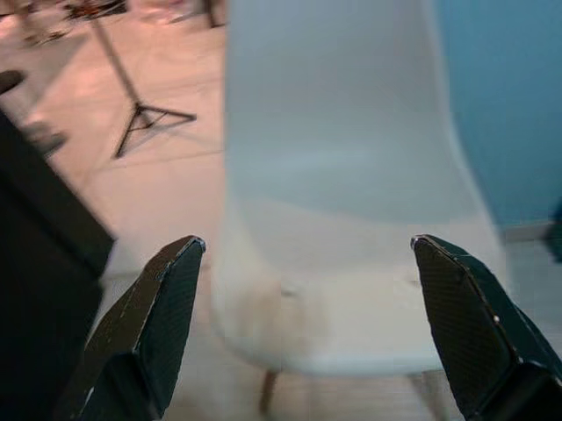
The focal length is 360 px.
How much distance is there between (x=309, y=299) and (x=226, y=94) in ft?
1.102

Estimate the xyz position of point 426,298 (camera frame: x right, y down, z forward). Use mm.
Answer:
(41, 26, 103)

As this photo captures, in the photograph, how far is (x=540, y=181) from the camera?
79.1 centimetres

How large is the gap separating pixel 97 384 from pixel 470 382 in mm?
75

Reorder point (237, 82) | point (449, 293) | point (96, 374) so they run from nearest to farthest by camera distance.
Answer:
point (96, 374) → point (449, 293) → point (237, 82)

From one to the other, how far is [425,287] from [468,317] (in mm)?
25

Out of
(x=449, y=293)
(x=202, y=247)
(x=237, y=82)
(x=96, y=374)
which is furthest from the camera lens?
(x=237, y=82)

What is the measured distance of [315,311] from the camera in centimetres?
48.5

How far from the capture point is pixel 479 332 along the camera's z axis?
0.244ft

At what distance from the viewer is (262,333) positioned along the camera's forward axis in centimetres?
47.9

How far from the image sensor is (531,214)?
0.870 metres

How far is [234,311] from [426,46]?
1.485ft

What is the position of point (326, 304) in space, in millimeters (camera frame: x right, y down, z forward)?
(57, 130, 488)

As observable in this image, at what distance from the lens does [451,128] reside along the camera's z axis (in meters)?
0.542

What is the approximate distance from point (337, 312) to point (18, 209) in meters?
0.769

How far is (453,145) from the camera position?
1.779 ft

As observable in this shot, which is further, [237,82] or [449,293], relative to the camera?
[237,82]

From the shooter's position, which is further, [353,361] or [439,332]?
[353,361]

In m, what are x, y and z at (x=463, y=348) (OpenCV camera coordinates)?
(0.041, 0.032, 0.081)

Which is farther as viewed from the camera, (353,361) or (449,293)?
(353,361)

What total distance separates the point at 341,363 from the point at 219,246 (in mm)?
251

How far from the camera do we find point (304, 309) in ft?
1.617

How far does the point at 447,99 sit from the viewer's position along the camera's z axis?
52.5 cm
